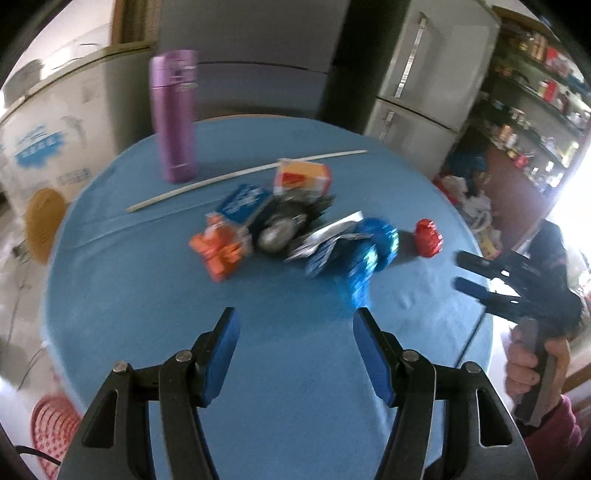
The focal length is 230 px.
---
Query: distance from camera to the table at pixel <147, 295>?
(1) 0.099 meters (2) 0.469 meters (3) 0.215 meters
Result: 3
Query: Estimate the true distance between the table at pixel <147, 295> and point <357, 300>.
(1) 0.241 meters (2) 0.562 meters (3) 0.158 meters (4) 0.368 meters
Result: 1
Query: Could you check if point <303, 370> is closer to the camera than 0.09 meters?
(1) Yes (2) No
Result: 2
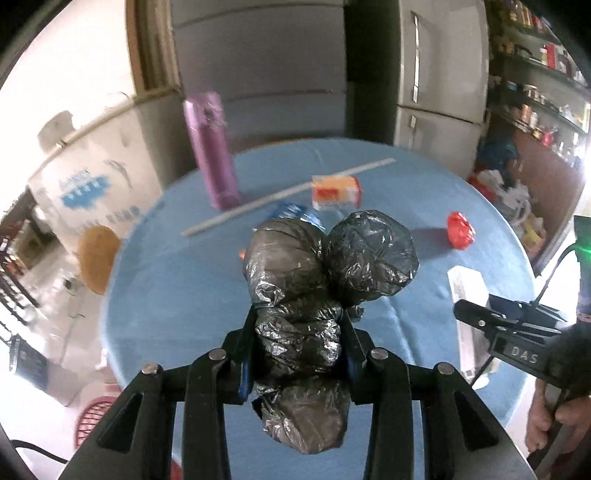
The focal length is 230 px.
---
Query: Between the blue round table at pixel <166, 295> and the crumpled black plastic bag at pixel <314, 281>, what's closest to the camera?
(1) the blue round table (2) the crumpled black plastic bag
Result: 2
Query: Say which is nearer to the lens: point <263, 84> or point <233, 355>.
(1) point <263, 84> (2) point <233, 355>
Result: 2
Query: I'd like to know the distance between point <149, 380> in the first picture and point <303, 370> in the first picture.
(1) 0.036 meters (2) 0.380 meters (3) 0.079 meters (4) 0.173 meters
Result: 4
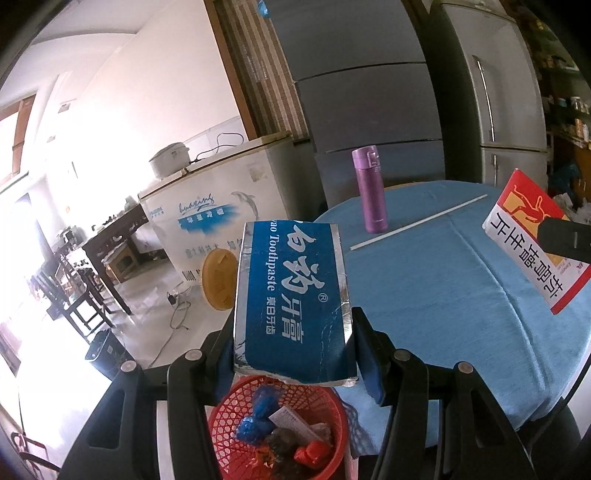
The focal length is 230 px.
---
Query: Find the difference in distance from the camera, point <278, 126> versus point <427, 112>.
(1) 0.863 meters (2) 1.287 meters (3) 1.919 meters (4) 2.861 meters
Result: 1
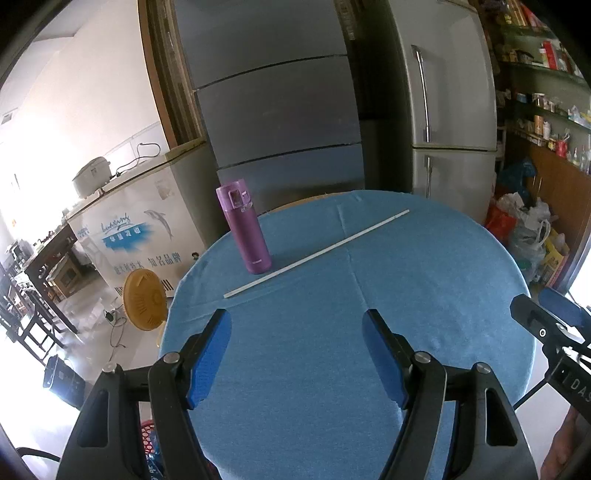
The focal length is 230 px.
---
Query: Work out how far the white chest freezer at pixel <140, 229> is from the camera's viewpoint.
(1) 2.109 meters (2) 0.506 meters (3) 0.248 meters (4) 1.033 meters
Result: 4
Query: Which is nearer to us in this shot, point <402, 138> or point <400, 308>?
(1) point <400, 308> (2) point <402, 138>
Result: 1
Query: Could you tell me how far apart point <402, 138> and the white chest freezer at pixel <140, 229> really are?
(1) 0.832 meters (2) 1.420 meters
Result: 2
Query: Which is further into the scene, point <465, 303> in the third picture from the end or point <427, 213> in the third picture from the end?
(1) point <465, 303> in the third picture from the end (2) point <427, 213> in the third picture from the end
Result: 2
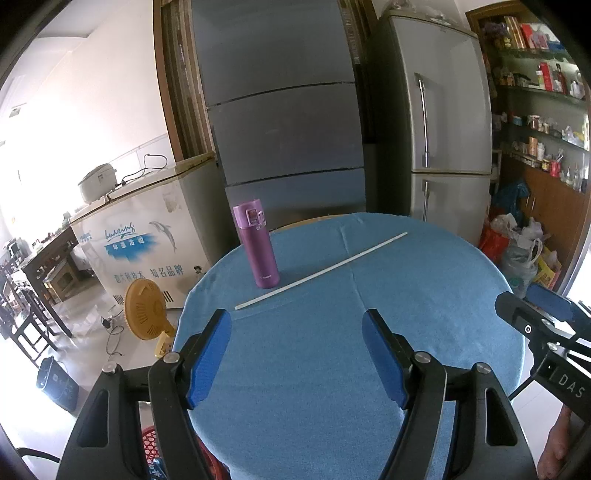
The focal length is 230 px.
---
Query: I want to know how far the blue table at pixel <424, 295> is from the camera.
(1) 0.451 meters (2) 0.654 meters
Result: 1
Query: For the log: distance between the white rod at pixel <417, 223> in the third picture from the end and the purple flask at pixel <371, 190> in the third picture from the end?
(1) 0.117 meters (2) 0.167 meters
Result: 2
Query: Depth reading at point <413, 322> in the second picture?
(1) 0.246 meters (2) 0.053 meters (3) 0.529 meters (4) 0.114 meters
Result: 1
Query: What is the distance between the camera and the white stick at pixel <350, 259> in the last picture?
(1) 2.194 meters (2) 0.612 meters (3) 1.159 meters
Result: 2
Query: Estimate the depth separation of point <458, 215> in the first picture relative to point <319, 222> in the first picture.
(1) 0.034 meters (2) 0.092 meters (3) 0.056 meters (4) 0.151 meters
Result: 4
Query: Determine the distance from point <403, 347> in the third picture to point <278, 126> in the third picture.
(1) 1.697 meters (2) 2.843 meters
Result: 1
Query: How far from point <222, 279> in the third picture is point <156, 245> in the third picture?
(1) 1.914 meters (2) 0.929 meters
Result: 1
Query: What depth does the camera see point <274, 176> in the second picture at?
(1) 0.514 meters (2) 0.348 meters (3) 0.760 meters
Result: 1
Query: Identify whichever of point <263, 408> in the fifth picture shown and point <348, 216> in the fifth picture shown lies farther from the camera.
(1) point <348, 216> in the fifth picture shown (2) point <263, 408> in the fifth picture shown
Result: 1
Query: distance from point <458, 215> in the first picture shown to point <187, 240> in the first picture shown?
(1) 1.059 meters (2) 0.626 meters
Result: 2
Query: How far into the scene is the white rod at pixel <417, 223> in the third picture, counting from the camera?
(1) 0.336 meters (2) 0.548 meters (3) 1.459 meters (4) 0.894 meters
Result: 2
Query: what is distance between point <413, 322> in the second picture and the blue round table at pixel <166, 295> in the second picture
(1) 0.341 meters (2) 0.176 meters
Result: 1
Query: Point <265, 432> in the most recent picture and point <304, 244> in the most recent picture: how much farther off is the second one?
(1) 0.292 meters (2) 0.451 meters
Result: 2
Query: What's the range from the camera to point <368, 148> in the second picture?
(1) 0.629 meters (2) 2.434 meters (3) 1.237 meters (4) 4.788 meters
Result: 1
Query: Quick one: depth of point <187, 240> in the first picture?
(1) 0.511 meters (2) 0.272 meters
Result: 2
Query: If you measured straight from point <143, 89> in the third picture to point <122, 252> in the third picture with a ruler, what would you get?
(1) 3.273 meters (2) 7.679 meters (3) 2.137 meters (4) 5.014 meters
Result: 3
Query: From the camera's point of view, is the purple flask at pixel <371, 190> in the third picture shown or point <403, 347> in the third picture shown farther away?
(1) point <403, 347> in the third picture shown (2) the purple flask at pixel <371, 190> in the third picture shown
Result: 2
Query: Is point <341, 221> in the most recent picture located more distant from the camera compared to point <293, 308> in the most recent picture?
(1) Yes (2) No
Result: 1
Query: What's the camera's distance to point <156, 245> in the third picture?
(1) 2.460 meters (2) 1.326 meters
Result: 1
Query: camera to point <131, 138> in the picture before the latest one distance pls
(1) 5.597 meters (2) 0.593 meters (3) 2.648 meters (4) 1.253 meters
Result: 4
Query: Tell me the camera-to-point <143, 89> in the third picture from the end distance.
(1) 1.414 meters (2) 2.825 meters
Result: 1
